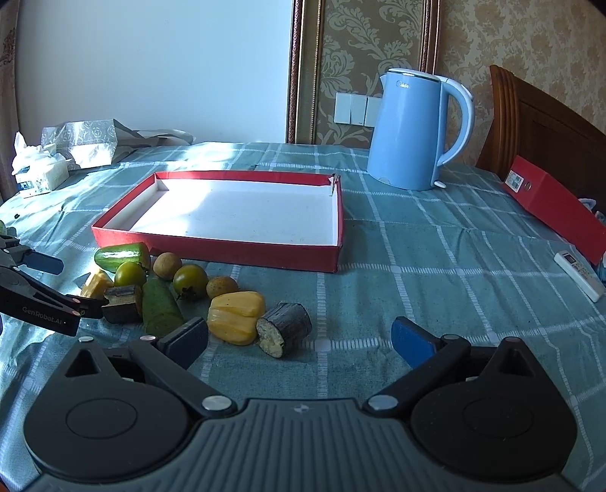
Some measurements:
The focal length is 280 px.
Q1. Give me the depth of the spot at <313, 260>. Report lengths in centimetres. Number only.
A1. 29.2

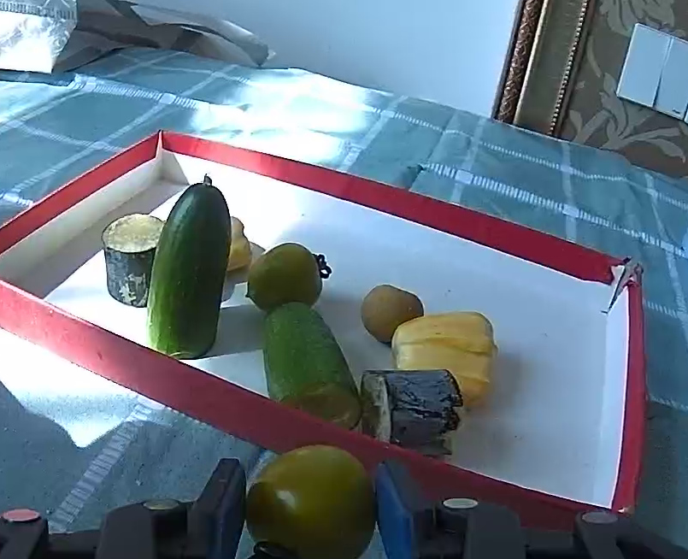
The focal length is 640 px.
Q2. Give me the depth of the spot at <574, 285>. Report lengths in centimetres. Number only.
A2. 36.4

